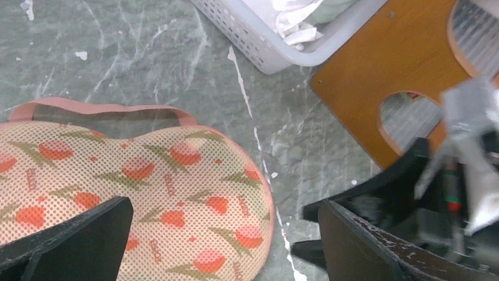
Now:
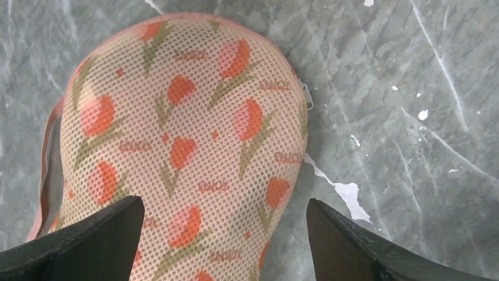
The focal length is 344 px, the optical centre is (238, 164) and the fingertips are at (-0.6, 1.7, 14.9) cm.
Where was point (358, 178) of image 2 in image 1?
[309, 274]
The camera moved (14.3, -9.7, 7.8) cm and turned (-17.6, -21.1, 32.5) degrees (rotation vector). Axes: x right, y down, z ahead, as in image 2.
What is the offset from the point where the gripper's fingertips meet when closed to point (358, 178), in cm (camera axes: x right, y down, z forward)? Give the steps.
Match in image 1: (309, 274)
Lens distortion: small
Corrected for the turn = (309, 274) rotated by (17.6, 21.1, -32.5) degrees = (476, 77)
Shift in x = 476 − 358 = 118 px
Pixels from centre = 476 − 238 = 238 px
Depth = (focal length × move right − pixels from centre × move ahead) ÷ shift = (344 × 14.3 − 238 × 7.8) ÷ 118 = (4919.2 − 1856.4) ÷ 118 = 3062.8 ÷ 118 = 26.0 cm
Right of the camera = (x − centre x) × depth ÷ focal length = (358 − 238) × 26.0 ÷ 344 = 9.1 cm
Down from the camera = (y − centre y) × depth ÷ focal length = (178 − 164) × 26.0 ÷ 344 = 1.1 cm
Offset = (right, down, depth) − fingertips = (9.1, 1.1, 26.0) − (-0.6, 1.7, 14.9) = (9.7, -0.6, 11.1) cm
Would closing now pinch that exact spot? no
